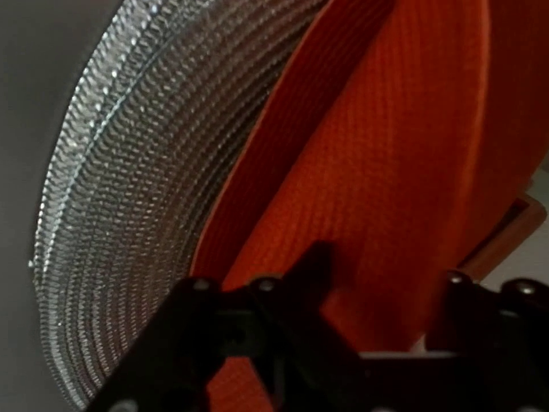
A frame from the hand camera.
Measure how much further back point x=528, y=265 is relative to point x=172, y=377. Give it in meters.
approx. 0.417 m
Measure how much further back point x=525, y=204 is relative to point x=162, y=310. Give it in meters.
approx. 0.385 m
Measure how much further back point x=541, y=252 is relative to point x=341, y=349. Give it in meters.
approx. 0.420 m
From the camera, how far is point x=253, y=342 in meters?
approx. 0.118 m
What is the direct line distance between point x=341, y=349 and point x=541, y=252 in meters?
approx. 0.525 m
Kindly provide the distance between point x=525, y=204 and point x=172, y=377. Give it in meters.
approx. 0.523 m
